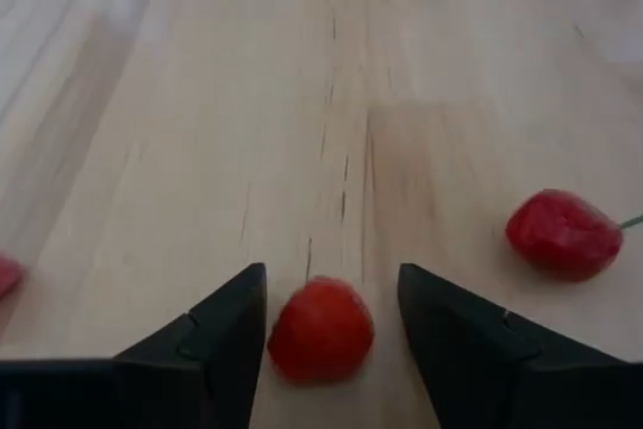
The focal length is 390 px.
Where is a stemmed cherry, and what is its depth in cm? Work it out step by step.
Pixel: (563, 232)
Opposite edges: (586, 279), (591, 205)
Span in pixels = sqrt((591 - 586)^2 + (279 - 205)^2) = 74 px
True span ≈ 2.0 cm
Distance from the camera = focal length * true span / span in pixels = 390 * 2.0 / 74 = 10.5 cm
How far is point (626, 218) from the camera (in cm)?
11.7
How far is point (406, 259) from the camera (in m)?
0.118
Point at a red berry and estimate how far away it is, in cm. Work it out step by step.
Pixel: (322, 331)
Opposite edges: (289, 382), (355, 290)
Span in pixels = sqrt((355 - 289)^2 + (382 - 290)^2) = 113 px
True span ≈ 3.0 cm
Distance from the camera = focal length * true span / span in pixels = 390 * 3.0 / 113 = 10.4 cm
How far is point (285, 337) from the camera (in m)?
0.097
